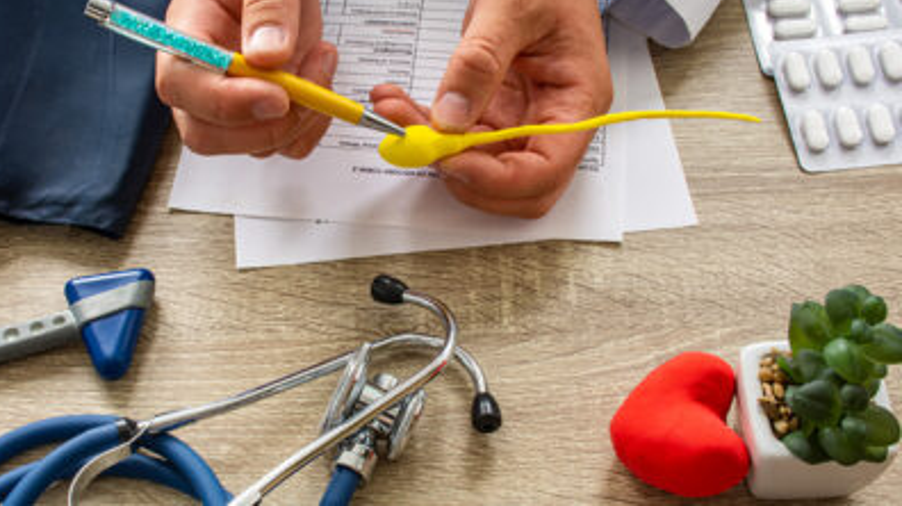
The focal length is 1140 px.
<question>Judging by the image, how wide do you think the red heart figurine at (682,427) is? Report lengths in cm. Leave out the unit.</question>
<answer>6</answer>
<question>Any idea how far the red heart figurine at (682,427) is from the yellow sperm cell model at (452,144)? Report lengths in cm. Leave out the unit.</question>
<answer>16</answer>
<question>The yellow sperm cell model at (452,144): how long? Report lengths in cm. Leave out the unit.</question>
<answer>17</answer>
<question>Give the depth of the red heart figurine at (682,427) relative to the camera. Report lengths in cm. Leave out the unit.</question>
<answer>48</answer>
